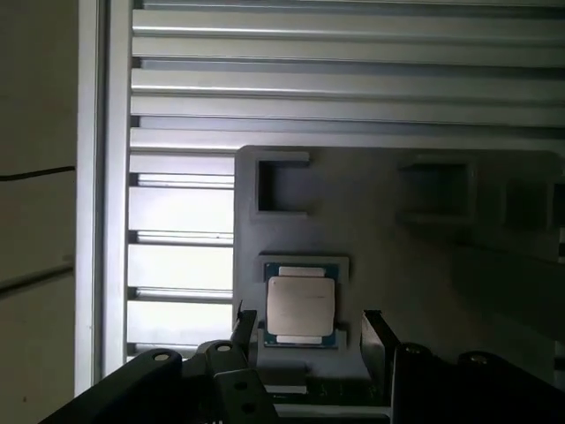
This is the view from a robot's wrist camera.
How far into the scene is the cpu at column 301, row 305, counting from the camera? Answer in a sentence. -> The camera is separated from the cpu at column 301, row 305 by 219 mm.
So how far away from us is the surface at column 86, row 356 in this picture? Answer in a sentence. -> The scene depth at the surface at column 86, row 356 is 241 mm.
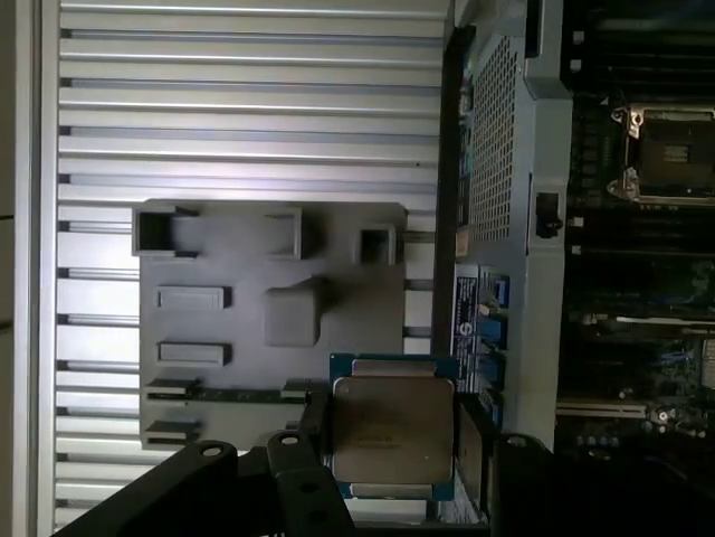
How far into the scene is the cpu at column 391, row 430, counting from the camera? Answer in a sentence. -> The camera is separated from the cpu at column 391, row 430 by 155 mm.
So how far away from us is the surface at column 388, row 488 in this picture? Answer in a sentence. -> The scene depth at the surface at column 388, row 488 is 157 mm.
